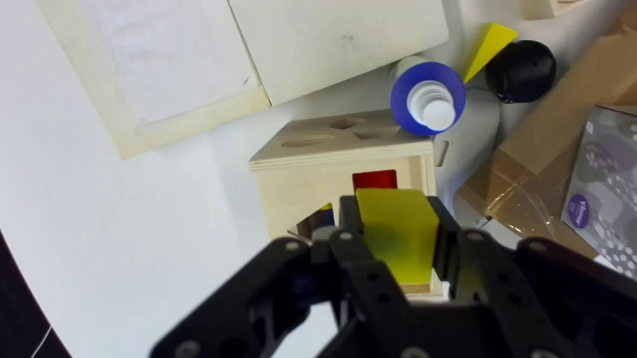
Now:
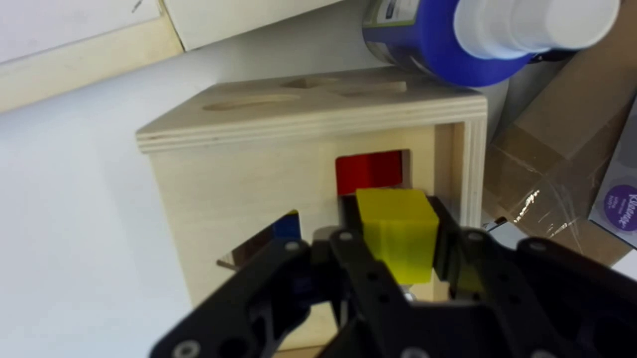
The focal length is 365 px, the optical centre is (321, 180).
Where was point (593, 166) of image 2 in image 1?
[558, 180]
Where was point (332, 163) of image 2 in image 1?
[350, 176]
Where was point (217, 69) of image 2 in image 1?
[292, 113]
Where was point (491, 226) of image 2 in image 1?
[482, 223]
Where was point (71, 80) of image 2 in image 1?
[209, 125]
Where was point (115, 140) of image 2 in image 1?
[227, 158]
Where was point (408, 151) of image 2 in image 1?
[394, 171]
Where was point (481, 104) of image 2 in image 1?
[428, 145]
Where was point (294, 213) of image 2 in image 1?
[330, 204]
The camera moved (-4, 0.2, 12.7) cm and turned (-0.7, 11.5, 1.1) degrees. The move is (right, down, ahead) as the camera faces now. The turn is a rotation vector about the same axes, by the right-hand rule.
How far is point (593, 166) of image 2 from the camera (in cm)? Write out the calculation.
In image 1: (558, 180)
Lens distortion: small
Without the rotation = (558, 180) rotated by (0.7, -11.5, -1.1) degrees = (465, 172)
Parallax in x = 465 - 593 = -128 px
Pixels from centre = 465 - 321 = 144 px
Depth = (focal length · move right - pixels from centre · move ahead) / parallax = (365 · (-4) - 144 · 12.7) / (-128) = (-1460 - 1828.8) / (-128) = -3288.8 / (-128) = 25.7 cm
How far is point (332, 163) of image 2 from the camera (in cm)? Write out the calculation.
In image 1: (350, 176)
Lens distortion: small
Without the rotation = (350, 176) rotated by (0.7, -11.5, -1.1) degrees = (276, 172)
Parallax in x = 276 - 332 = -56 px
Pixels from centre = 276 - 321 = -45 px
Depth = (focal length · move right - pixels from centre · move ahead) / parallax = (365 · (-4) - (-45) · 12.7) / (-56) = (-1460 - (-571.5)) / (-56) = -888.5 / (-56) = 15.9 cm
